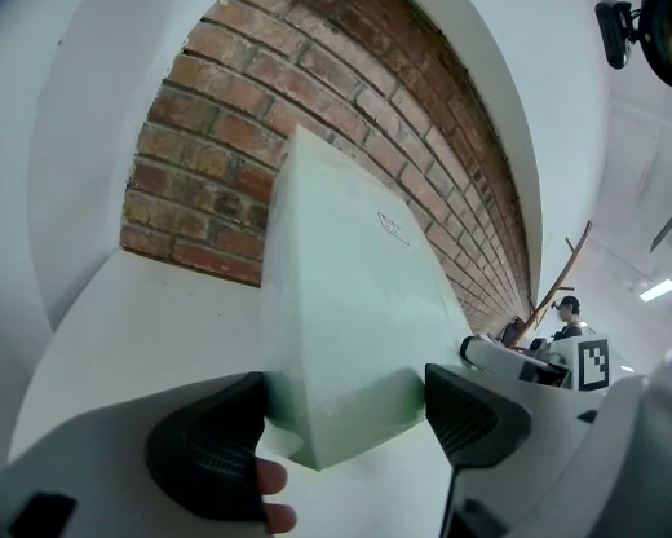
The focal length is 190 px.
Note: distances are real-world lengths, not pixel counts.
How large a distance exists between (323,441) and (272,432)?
0.037 meters

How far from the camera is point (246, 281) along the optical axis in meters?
0.396

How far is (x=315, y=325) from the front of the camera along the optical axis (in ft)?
0.267

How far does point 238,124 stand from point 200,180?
10.7 centimetres

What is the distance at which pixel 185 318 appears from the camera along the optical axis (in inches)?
9.67

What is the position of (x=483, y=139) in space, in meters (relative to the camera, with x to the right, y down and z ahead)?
(0.421, -0.381, 0.424)

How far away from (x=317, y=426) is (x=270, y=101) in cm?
38.8

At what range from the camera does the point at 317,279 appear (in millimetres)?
94

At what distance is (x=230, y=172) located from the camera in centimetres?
28.5

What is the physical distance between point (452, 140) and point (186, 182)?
58.1 centimetres

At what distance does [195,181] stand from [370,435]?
383 millimetres

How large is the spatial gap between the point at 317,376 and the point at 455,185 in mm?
604

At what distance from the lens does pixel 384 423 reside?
77 mm

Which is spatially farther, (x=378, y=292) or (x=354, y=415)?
(x=378, y=292)

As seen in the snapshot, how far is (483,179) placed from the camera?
1.661 ft

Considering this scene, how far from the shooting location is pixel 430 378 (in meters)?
0.090

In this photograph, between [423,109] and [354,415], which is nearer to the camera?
[354,415]

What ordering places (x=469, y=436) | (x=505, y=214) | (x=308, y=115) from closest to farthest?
1. (x=469, y=436)
2. (x=308, y=115)
3. (x=505, y=214)

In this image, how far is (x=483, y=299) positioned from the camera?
3.372ft

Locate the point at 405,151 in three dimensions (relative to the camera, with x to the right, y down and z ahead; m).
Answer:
(0.149, -0.257, 0.380)

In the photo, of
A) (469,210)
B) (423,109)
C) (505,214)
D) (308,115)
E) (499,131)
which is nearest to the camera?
(308,115)

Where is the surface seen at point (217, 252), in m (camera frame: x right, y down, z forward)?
(-0.226, -0.032, 0.343)
